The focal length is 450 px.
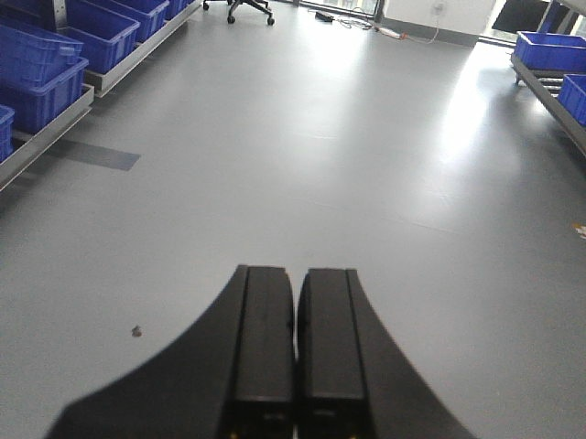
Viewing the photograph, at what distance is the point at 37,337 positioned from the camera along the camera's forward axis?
116.9 cm

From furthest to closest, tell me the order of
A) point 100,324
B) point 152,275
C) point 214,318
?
point 152,275, point 100,324, point 214,318

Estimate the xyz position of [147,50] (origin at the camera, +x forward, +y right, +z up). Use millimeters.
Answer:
(2434, -721, 797)

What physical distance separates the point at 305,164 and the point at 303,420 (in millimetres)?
1986

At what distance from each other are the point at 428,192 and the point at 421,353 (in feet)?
2.928

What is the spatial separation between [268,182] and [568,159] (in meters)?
1.765

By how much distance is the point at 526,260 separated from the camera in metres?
1.750

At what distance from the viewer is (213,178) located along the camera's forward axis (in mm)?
1856

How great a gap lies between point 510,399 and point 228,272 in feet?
2.887

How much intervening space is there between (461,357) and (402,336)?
174mm

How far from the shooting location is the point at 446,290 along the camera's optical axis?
1546 mm

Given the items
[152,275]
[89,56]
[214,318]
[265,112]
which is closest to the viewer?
[214,318]

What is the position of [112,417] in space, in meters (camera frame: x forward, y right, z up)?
(0.065, -0.024, -0.031)

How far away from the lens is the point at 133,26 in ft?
6.974

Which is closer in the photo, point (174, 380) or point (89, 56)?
point (174, 380)

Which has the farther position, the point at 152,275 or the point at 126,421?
the point at 152,275

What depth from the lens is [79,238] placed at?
1473mm

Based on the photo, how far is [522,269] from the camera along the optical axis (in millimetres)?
1704

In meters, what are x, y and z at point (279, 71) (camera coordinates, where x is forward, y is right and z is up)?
(2.934, -0.019, 0.829)

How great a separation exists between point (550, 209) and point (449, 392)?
1238 millimetres

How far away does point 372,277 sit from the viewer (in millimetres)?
1540

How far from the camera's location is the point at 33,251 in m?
1.398

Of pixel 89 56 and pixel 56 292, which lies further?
pixel 89 56
